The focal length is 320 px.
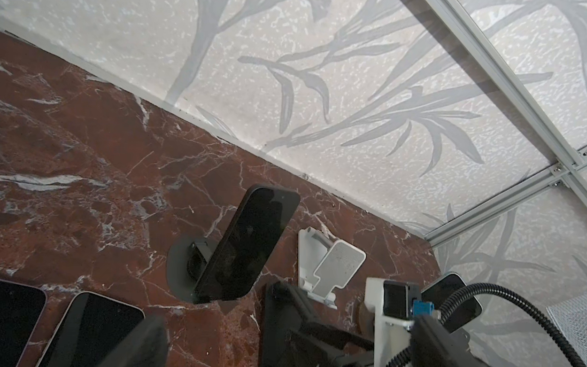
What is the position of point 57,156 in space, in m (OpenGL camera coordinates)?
(-0.277, 0.031, -0.367)

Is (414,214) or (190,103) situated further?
(414,214)

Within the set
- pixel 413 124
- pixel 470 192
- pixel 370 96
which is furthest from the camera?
pixel 470 192

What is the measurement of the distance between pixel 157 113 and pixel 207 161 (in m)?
0.107

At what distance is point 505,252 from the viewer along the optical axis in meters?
0.827

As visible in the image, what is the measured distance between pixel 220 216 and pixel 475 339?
0.726 metres

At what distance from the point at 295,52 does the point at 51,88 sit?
348mm

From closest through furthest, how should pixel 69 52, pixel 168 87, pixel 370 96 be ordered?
pixel 69 52 → pixel 168 87 → pixel 370 96

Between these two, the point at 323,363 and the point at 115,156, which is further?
the point at 115,156

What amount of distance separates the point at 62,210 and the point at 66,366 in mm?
145

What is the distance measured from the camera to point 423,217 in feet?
2.979

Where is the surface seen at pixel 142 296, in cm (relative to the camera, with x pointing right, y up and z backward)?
(-16.6, -11.4, -35.8)

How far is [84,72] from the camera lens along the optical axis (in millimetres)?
445

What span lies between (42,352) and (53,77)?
31.6 centimetres

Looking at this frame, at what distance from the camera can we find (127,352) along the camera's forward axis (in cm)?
8.0

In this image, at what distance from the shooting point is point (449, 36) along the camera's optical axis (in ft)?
1.667

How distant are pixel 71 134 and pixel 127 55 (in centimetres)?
16.0

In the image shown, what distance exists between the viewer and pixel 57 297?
30.8 cm

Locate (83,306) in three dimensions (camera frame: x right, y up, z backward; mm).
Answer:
(-200, -108, -311)

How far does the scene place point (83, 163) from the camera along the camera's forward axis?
0.383 m

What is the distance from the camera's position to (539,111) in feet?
1.952

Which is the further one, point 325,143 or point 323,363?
point 325,143

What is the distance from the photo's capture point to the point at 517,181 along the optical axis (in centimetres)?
82.1
